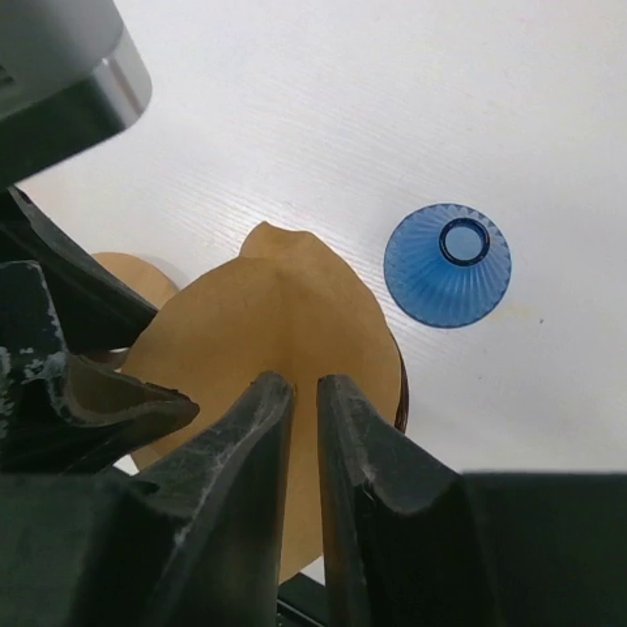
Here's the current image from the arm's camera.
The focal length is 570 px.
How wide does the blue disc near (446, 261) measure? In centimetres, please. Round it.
9cm

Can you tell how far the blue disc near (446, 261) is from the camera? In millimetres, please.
354mm

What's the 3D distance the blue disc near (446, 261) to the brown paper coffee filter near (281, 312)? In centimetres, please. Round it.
19cm

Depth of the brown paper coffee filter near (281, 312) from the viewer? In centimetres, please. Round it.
19cm

